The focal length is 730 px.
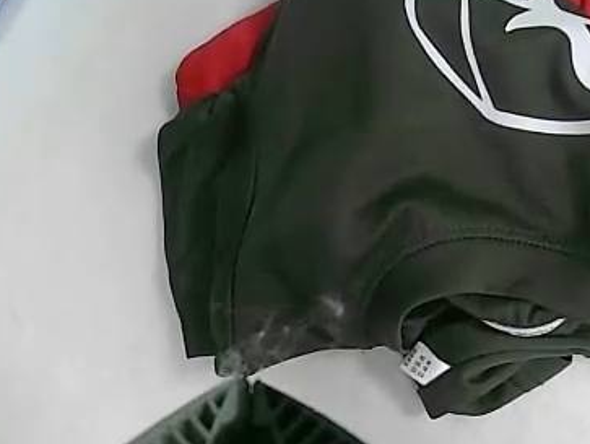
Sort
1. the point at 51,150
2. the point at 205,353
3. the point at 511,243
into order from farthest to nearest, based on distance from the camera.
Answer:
the point at 51,150 → the point at 205,353 → the point at 511,243

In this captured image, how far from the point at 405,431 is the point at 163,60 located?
204 millimetres

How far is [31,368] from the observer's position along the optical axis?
0.343m

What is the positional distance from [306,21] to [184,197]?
9.2 cm

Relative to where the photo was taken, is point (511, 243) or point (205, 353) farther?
point (205, 353)

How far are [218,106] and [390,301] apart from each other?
119 millimetres

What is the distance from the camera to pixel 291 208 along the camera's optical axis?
27.4 cm

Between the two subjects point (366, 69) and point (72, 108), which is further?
point (72, 108)

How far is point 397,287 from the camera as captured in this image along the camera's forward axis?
25.9 centimetres

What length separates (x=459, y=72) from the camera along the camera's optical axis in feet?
0.877

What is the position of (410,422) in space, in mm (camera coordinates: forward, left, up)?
(294, -47, -81)

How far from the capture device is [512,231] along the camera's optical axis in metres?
0.256

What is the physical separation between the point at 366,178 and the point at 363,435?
10.9cm

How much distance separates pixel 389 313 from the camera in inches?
10.33

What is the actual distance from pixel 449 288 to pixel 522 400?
0.067 m

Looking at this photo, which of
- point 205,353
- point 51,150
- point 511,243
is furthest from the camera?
point 51,150

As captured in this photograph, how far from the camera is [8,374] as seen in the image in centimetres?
34.5

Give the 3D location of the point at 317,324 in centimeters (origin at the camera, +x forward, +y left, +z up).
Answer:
(27.3, -0.9, -3.8)

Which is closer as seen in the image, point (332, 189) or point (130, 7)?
point (332, 189)

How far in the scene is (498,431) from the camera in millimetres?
285

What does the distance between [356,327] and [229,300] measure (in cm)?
5.0

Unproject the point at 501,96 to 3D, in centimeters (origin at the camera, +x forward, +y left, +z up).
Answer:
(26.5, -7.4, 4.4)

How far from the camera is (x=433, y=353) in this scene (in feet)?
0.896
